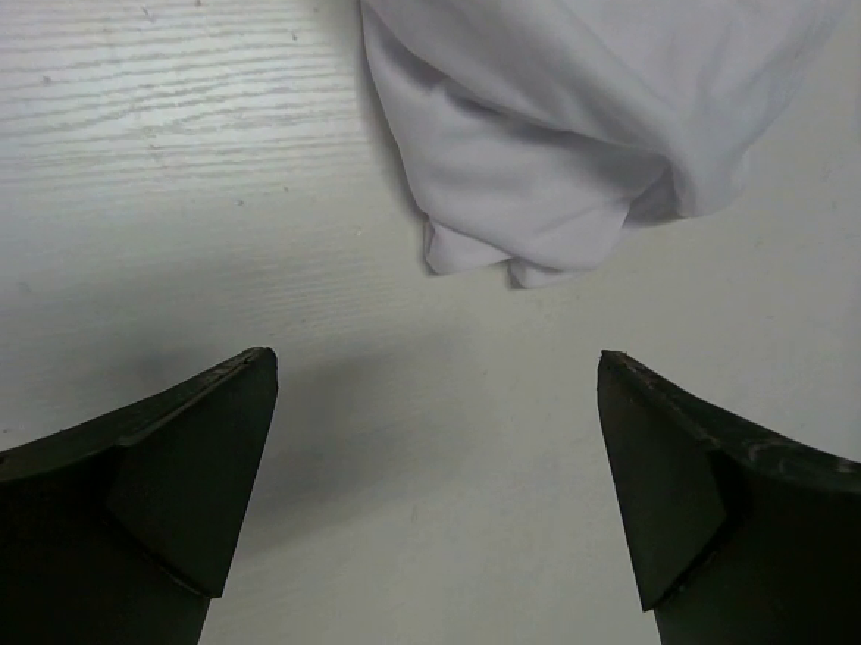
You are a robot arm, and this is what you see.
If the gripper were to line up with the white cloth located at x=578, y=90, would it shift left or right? right
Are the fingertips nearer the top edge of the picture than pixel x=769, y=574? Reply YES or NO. YES
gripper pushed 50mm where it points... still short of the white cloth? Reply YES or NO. YES
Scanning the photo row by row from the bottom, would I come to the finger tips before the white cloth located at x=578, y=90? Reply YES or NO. YES
